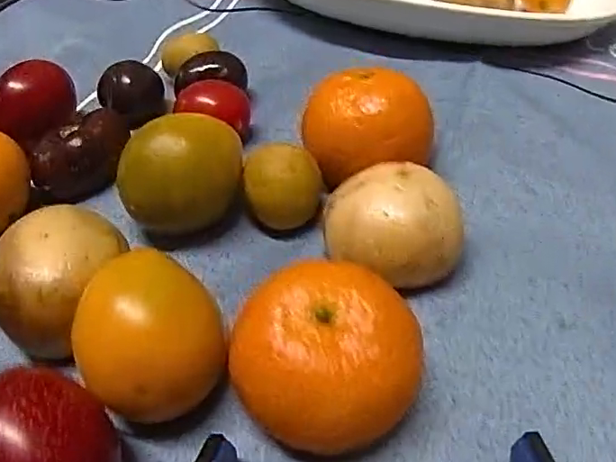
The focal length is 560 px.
Which is it in the photo: is the smooth orange fruit at column 147, row 336 up or down from the dark red speckled plum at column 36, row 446? -> up
To get the large orange at column 327, row 348 over to the smooth orange fruit at column 147, row 336, would it have to go right or left in the image? -> left
which way would the dark red speckled plum have to go, left or right, to be in the middle of the frame horizontally? -> right
Can you confirm whether the large orange at column 327, row 348 is wider than 20 millimetres? -> yes
quick one: in the image, would the large orange at column 327, row 348 go down or up to get to the dark red speckled plum? -> down
